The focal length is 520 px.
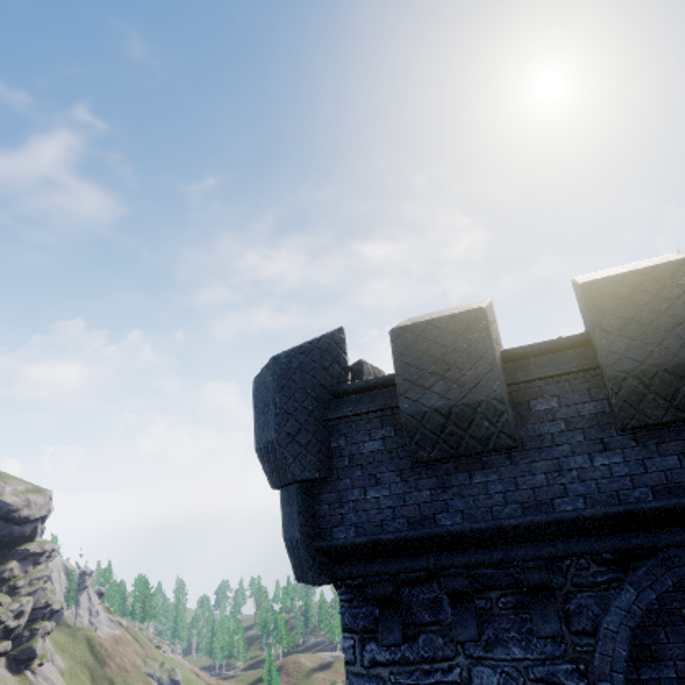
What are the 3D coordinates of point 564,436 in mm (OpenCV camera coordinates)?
(2798, 1162, 6527)

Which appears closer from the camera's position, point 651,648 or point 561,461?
point 561,461

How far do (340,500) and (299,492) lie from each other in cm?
60

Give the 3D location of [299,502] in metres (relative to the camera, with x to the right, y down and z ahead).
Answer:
(-0.57, 2.21, 7.66)

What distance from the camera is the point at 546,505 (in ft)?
21.2

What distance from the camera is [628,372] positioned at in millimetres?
5919

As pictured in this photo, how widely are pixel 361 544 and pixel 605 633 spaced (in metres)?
3.06

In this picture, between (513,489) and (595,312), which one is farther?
(513,489)

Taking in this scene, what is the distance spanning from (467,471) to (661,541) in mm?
2269

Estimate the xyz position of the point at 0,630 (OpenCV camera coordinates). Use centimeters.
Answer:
(-4248, 3565, 7280)

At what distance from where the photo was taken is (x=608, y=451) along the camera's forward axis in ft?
20.6

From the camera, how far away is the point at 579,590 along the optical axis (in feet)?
21.4

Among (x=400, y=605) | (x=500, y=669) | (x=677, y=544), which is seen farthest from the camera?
(x=400, y=605)

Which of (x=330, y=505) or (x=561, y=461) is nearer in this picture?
(x=561, y=461)

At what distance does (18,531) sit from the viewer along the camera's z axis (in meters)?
79.0

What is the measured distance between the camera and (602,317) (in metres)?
6.15

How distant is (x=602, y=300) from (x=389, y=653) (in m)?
5.35

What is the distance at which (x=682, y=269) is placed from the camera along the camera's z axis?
588cm

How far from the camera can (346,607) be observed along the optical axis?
25.5 ft

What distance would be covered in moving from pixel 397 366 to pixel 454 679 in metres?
3.94

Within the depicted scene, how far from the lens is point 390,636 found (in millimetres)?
7199

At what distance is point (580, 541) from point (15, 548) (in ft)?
302

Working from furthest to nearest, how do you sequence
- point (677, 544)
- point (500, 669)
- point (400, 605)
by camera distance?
point (400, 605), point (500, 669), point (677, 544)
